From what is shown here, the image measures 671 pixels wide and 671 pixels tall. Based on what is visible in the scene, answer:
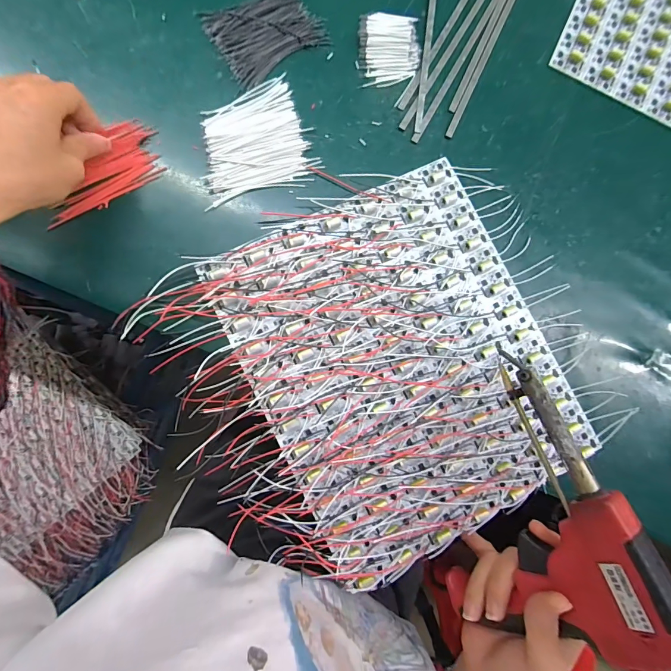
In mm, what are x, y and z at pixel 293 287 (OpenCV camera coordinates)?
(-35, -40, 297)

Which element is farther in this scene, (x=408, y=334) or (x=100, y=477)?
(x=100, y=477)

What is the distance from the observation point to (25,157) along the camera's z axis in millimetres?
219

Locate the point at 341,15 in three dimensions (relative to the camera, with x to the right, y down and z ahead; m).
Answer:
(0.006, -0.299, 0.332)

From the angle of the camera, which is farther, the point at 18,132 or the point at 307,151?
the point at 307,151

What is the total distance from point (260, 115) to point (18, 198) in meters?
0.195

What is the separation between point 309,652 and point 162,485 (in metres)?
0.469

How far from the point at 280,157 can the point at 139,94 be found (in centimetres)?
13.2

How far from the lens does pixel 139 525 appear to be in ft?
1.852

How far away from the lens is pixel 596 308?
0.323 meters

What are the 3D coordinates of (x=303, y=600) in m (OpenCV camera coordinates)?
(-0.022, 0.179, 0.240)

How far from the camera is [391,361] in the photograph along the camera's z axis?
0.983 feet

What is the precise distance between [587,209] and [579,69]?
145mm

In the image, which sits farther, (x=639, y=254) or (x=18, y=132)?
(x=639, y=254)

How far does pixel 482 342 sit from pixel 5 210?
0.351 meters

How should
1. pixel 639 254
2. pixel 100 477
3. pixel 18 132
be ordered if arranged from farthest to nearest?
1. pixel 100 477
2. pixel 639 254
3. pixel 18 132

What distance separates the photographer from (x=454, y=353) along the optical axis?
0.992 ft

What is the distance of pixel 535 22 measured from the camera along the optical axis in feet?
1.171

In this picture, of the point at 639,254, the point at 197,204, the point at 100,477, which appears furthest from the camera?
the point at 100,477

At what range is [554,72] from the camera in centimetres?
35.4

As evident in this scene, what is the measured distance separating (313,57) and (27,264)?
0.990 feet

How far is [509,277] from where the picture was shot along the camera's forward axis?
12.53 inches

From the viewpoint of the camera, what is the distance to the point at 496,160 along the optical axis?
1.100ft
